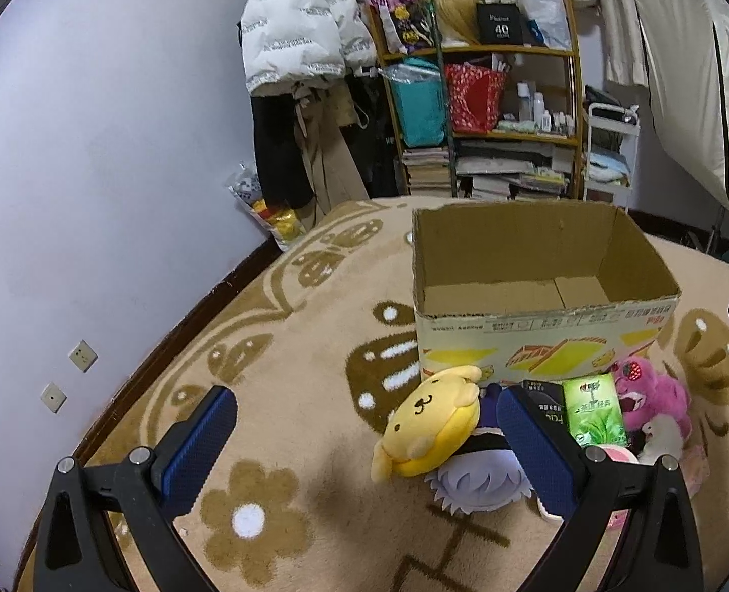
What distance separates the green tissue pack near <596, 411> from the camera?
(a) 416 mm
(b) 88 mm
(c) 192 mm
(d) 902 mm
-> (c) 192 mm
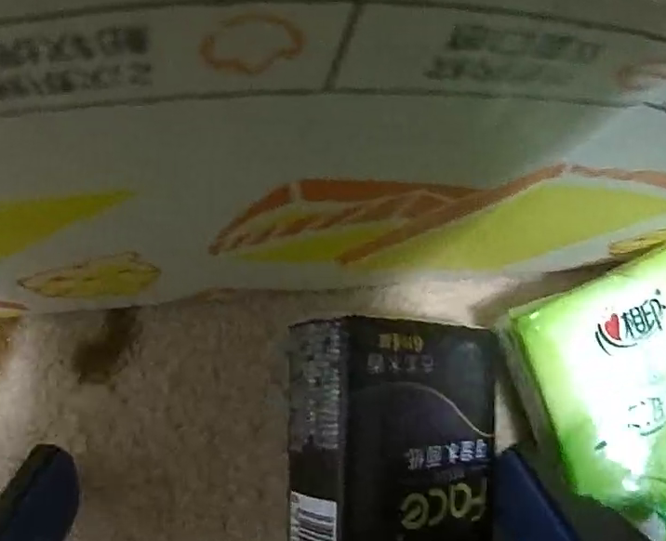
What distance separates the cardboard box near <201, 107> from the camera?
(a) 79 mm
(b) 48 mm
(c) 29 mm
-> (b) 48 mm
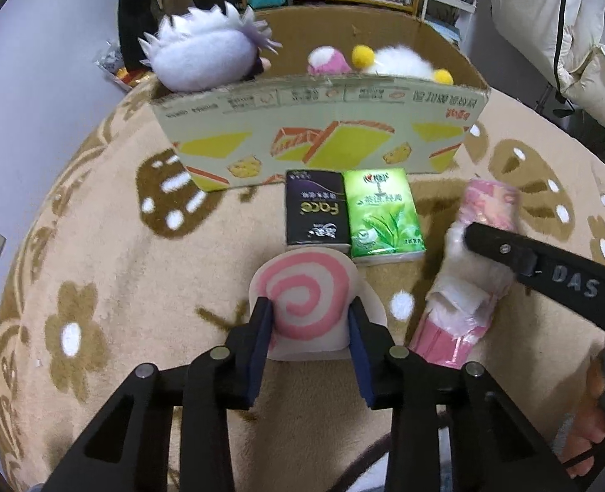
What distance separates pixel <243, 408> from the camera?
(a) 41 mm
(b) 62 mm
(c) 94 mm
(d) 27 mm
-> (b) 62 mm
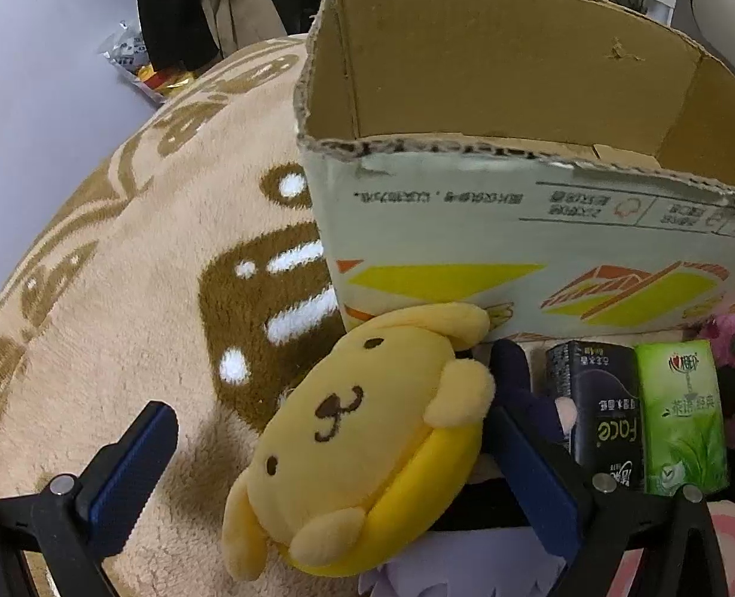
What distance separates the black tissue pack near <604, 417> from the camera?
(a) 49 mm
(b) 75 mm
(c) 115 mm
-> (c) 115 mm
